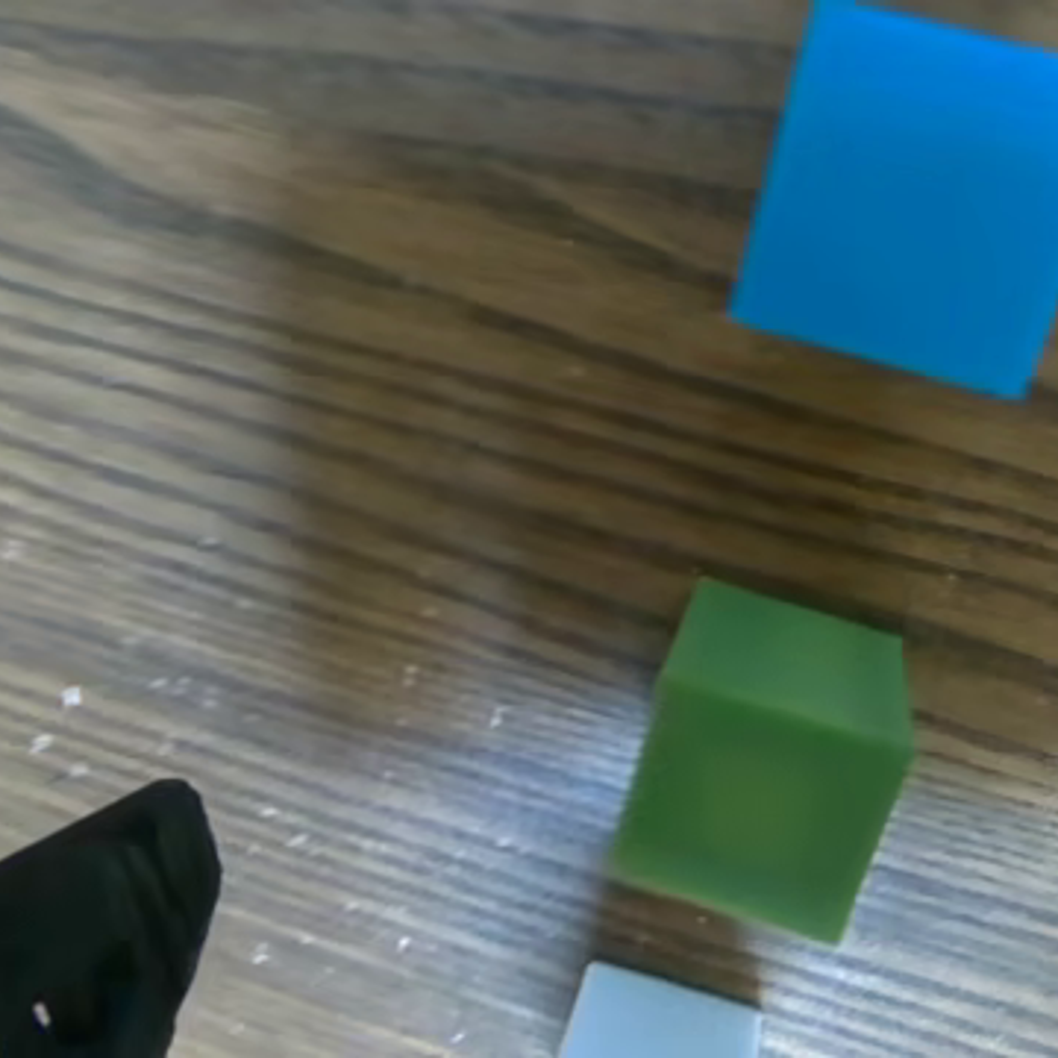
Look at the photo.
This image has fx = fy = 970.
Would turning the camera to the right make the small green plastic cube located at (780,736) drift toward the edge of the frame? No.
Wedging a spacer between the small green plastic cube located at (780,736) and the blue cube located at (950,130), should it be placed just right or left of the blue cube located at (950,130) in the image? Left.
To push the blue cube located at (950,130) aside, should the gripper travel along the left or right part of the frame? Right.
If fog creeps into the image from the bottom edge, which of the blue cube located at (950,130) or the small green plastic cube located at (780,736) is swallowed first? The small green plastic cube.
